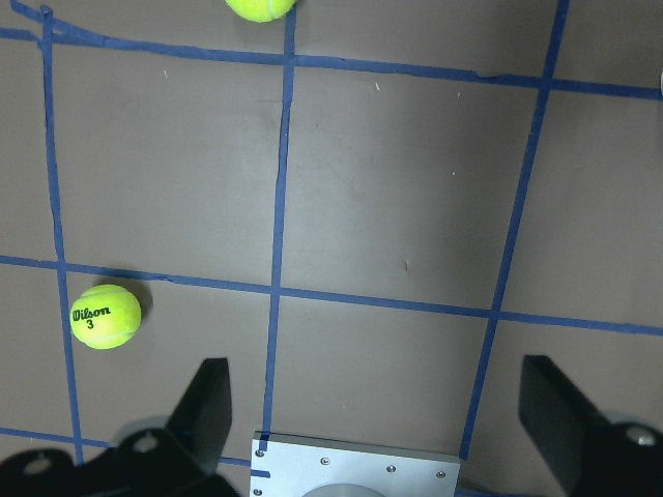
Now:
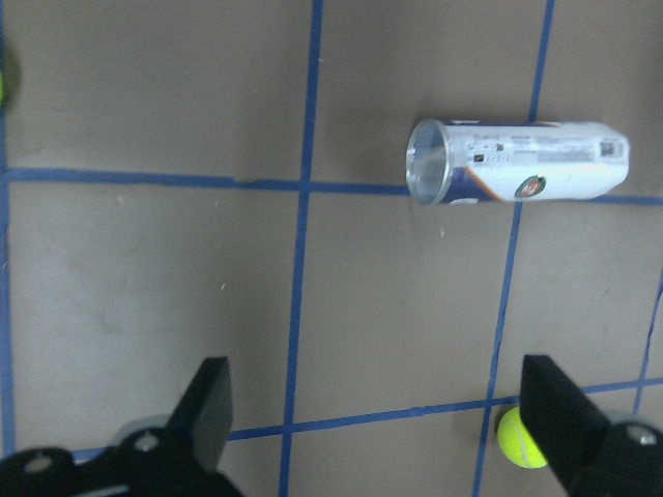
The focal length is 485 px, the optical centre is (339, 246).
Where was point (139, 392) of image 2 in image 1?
[372, 255]
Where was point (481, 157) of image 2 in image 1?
out of view
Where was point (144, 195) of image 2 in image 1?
[397, 82]
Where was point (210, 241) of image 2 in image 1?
[448, 129]
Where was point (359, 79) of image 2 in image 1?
out of view
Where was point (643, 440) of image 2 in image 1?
on the gripper
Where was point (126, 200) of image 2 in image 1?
[382, 86]
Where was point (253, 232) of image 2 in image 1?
[488, 124]
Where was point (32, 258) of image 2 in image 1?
[307, 131]
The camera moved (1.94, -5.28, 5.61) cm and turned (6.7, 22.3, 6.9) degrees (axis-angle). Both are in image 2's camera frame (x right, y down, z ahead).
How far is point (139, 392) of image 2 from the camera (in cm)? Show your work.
Match in image 1: (372, 255)
Lens distortion: small
Without the rotation = (372, 255) rotated by (-6.7, -22.3, -6.9) degrees = (182, 322)
Shift in y = 322 - 392 = -70 px
Pixels from centre = 322 - 246 = 76 px
Depth = (focal length * move down - pixels from centre * move ahead) / shift = (485 * (-5.28) - 76 * 5.61) / (-70) = (-2560.8 - 426.36) / (-70) = -2987.16 / (-70) = 42.7 cm
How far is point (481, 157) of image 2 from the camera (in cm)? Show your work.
Match in image 1: out of view, so can't triangulate
Depth ≈ 40.4 cm
